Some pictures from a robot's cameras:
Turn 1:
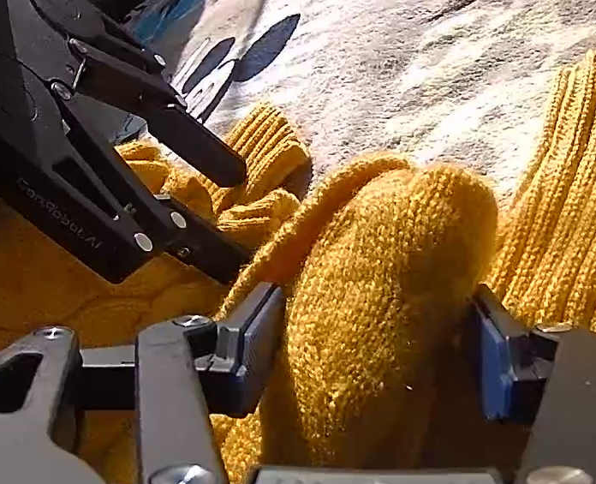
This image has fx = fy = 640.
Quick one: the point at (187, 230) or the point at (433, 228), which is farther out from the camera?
For the point at (433, 228) versus the point at (187, 230), the deeper object is the point at (187, 230).
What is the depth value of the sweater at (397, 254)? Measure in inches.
From the viewpoint of this photo, the sweater at (397, 254) is 5.2 in away.
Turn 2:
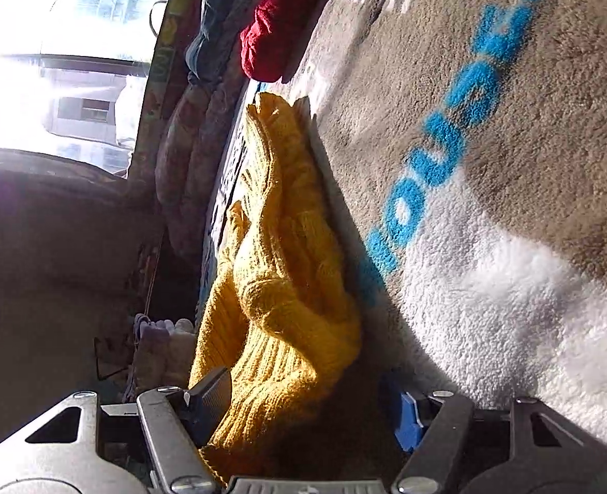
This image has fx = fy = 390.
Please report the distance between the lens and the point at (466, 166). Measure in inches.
The distance from the camera to the point at (466, 166) is 5.1 in.
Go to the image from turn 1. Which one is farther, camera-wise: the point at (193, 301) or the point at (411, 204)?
Given the point at (193, 301) and the point at (411, 204), the farther one from the lens is the point at (193, 301).
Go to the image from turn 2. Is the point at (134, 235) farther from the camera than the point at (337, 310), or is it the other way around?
Given the point at (134, 235) and the point at (337, 310), the farther one from the lens is the point at (134, 235).
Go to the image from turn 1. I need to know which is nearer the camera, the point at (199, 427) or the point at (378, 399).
Of the two, the point at (199, 427) and the point at (378, 399), the one nearest the camera is the point at (199, 427).
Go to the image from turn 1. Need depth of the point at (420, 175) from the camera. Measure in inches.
The scene depth at the point at (420, 175) is 5.3 in.
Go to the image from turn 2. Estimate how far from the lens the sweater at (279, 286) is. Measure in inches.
The picture puts the sweater at (279, 286) at a depth of 6.0 in.
